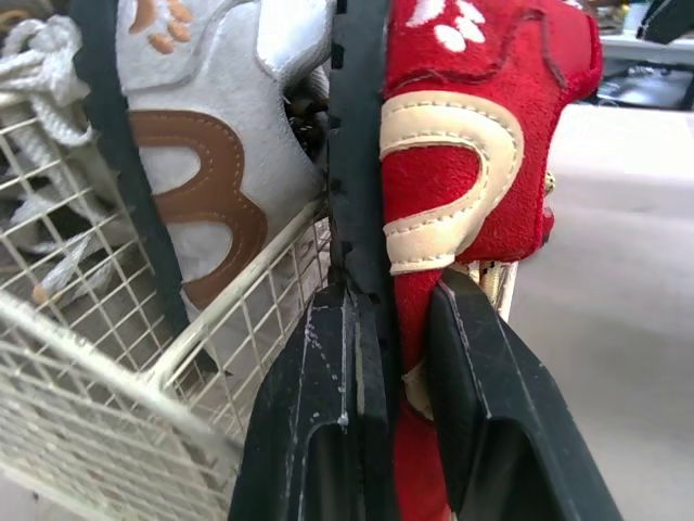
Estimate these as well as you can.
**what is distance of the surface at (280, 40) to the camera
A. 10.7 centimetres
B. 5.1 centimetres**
A.

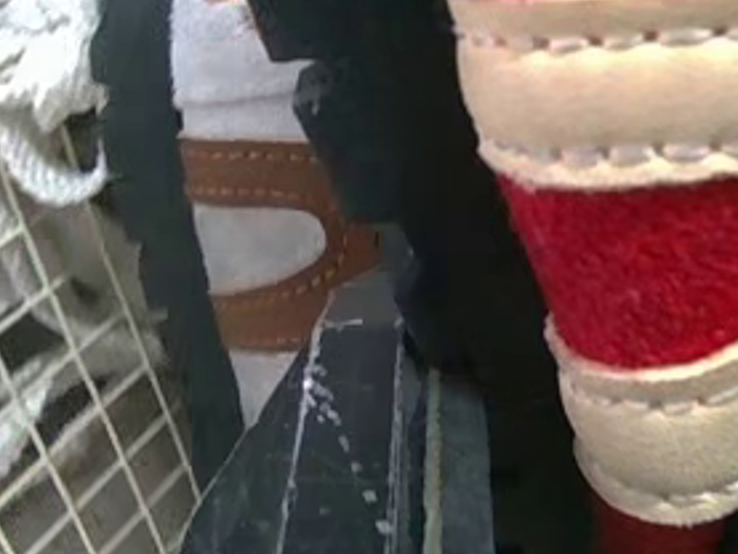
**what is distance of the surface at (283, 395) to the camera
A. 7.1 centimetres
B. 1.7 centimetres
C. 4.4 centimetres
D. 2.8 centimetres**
A.

